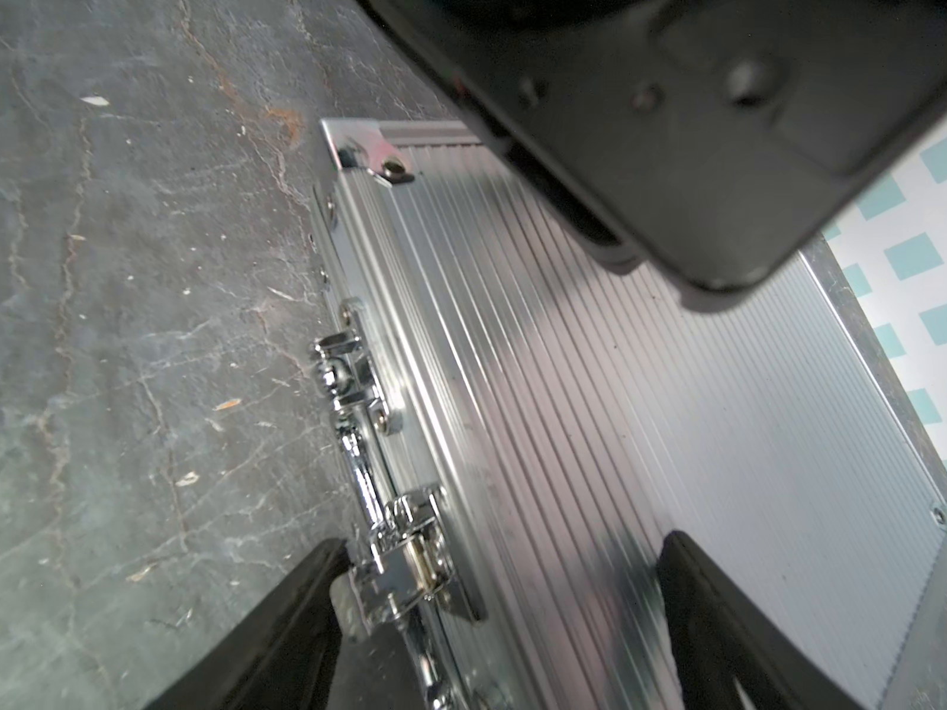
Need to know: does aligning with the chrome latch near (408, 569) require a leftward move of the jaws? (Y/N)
Y
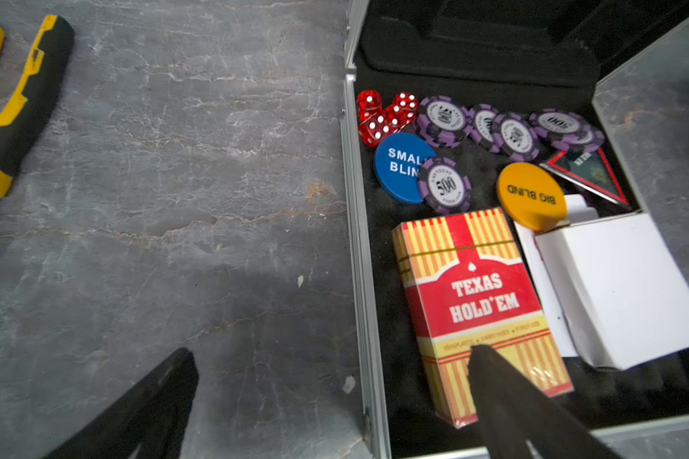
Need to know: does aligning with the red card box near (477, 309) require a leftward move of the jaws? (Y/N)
N
